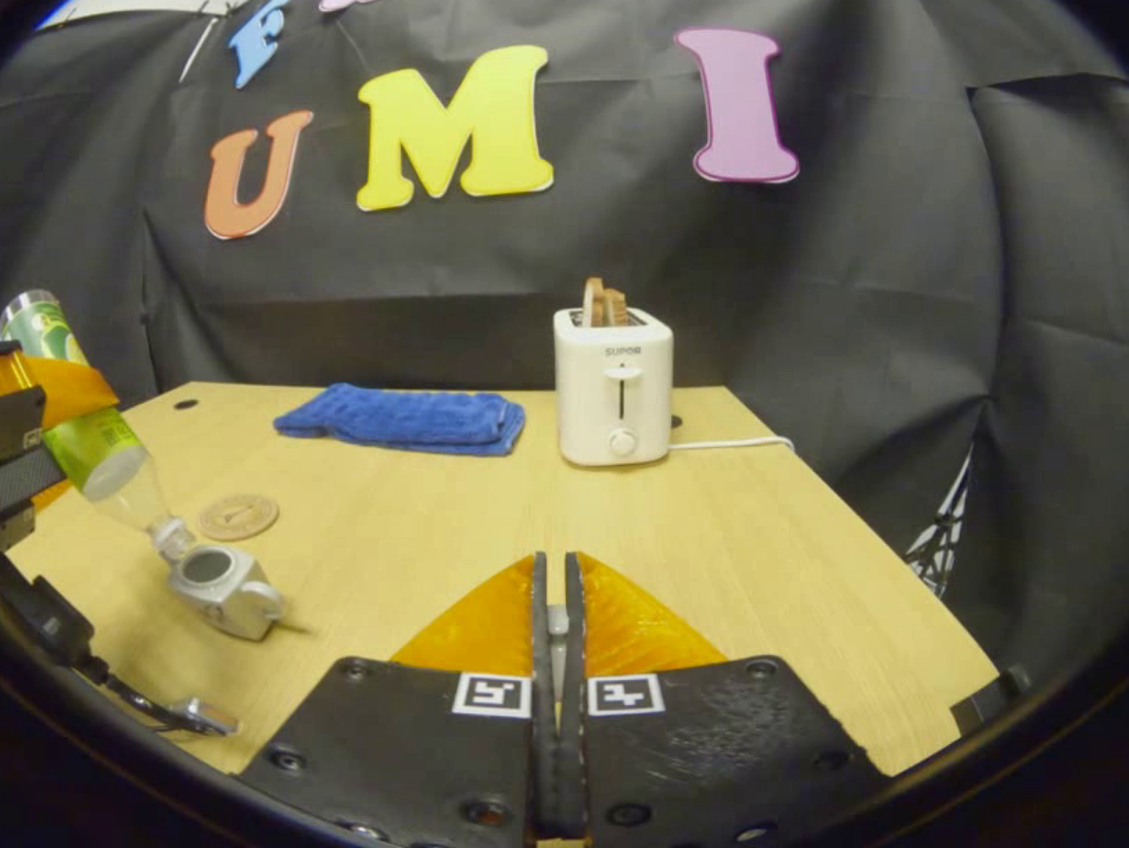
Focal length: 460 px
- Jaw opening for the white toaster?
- Somewhere near 11.9 cm.
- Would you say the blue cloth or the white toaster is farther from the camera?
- It would be the blue cloth.
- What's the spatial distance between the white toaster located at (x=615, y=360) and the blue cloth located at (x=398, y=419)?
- 32.5 cm or so.
